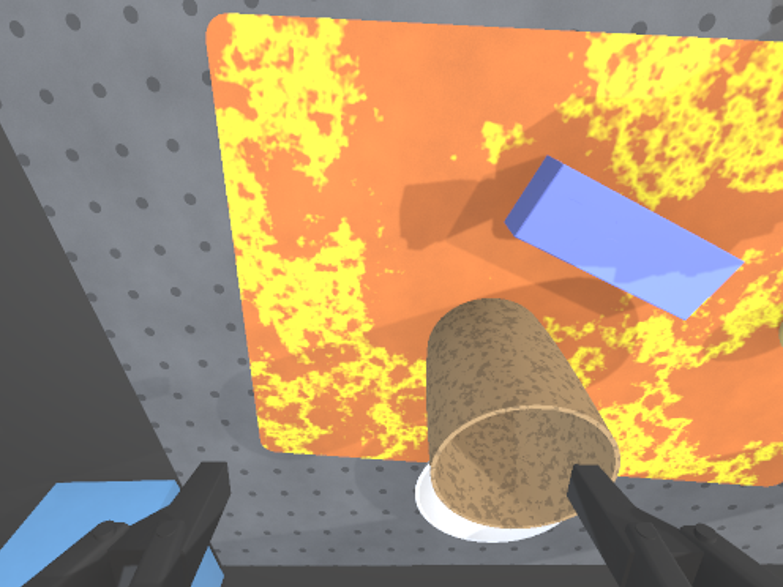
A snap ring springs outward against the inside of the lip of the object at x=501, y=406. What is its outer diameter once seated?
0.085 m
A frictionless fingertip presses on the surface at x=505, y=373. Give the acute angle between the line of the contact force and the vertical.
89°
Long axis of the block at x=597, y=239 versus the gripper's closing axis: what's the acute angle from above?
24°
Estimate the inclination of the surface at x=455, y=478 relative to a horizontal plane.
90°
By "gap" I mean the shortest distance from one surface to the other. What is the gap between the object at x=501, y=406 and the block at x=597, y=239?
0.041 m
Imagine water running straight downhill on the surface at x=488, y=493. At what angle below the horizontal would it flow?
90°
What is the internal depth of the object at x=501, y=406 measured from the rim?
0.097 m
